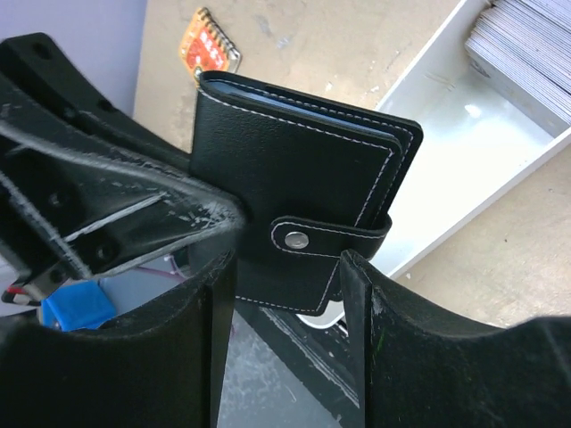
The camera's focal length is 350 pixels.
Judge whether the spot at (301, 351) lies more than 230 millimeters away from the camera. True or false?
True

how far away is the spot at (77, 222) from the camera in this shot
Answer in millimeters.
About 151 millimeters

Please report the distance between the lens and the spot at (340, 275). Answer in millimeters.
About 147 millimeters

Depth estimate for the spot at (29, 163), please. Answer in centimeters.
About 13.8 centimeters

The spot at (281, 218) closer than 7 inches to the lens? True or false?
True

